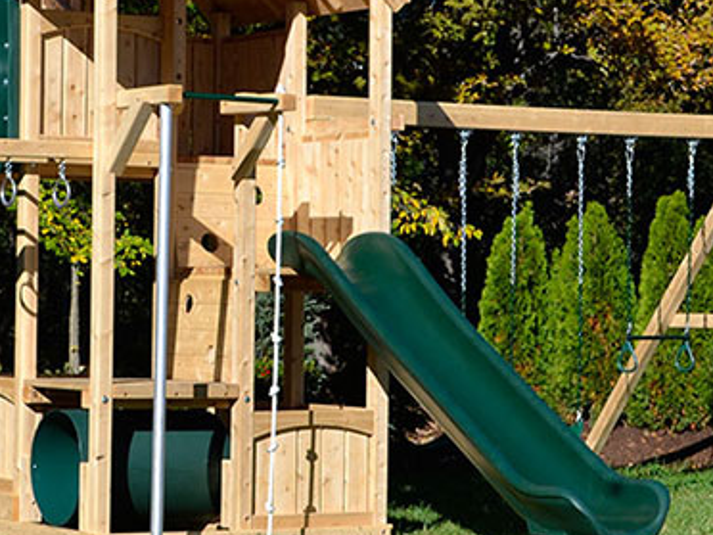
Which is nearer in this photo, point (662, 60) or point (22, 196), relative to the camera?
point (22, 196)

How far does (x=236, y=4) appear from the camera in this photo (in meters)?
12.5

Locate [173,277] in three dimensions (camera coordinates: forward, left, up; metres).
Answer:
(11.40, 1.10, -0.06)

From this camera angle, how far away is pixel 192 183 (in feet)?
37.5

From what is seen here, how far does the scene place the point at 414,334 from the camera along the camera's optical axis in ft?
35.1

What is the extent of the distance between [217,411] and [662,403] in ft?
23.7

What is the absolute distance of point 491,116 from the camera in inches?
486

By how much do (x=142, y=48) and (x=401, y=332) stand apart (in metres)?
2.59

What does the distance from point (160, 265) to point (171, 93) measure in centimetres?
99

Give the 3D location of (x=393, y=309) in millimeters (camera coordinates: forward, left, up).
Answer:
(10853, -209, -237)

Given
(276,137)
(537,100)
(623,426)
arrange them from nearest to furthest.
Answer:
(276,137)
(623,426)
(537,100)

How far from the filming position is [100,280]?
33.5 ft

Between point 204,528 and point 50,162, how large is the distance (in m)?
2.26

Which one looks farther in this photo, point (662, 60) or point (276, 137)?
point (662, 60)

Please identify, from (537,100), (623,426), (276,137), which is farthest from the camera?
(537,100)

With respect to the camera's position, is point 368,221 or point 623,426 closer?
point 368,221

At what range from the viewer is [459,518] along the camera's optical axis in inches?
494

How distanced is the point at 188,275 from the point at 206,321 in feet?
0.97

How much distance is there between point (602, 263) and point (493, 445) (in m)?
8.75

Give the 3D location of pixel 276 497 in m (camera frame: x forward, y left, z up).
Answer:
(11.01, 0.46, -1.32)

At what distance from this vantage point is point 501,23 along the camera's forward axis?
67.2 ft

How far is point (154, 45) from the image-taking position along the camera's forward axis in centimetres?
1189

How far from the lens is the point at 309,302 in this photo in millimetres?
19506
